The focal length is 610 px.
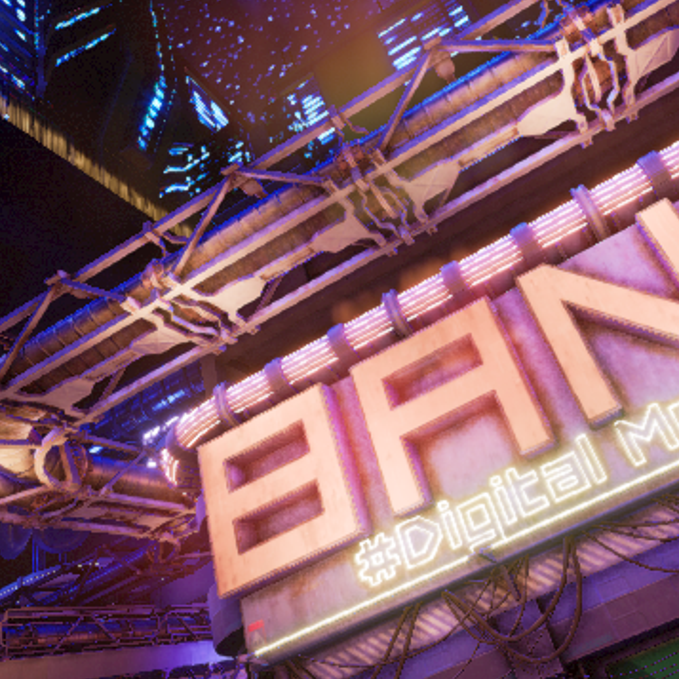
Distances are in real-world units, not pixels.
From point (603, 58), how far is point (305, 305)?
10877 mm

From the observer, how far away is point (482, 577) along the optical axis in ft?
37.8

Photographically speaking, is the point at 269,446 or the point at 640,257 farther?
the point at 269,446

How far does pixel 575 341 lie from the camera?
426 inches

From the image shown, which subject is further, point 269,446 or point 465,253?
point 465,253

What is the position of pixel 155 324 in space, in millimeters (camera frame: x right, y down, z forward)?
(-4162, -384, 15256)

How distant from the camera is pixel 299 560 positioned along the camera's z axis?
12.3 meters

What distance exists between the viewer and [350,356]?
48.6 ft

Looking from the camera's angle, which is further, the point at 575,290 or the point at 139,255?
the point at 139,255

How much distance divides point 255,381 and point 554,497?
7952 millimetres

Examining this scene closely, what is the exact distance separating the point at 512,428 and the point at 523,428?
0.71 ft

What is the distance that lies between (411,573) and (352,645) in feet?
7.36

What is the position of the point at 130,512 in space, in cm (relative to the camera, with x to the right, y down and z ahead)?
(-705, 602, 2307)

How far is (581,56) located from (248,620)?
508 inches

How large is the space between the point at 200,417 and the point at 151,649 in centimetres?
841

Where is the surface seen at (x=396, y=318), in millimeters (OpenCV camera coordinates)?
(1418, -503, 14197)

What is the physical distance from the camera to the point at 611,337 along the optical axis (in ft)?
36.5

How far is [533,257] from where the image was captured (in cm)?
1315

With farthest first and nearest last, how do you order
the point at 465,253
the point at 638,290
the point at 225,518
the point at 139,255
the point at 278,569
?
the point at 139,255 → the point at 465,253 → the point at 225,518 → the point at 278,569 → the point at 638,290

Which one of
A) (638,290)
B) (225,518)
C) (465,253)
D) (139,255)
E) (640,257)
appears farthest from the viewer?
(139,255)

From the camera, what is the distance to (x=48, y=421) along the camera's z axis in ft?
54.8

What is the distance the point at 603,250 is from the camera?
38.8 ft

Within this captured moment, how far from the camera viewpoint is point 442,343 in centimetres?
1231
